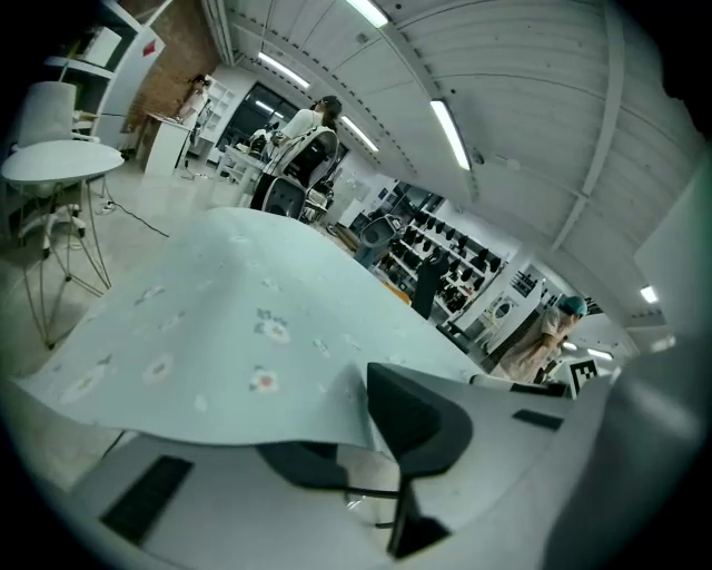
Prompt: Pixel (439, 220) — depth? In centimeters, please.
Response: 302.9

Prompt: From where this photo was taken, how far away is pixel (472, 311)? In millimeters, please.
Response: 2792

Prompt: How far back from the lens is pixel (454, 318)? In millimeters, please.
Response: 2683

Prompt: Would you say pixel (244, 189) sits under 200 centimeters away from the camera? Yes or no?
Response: Yes

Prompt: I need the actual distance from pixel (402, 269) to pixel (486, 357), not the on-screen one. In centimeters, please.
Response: 354.3

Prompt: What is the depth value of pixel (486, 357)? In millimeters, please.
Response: 3748

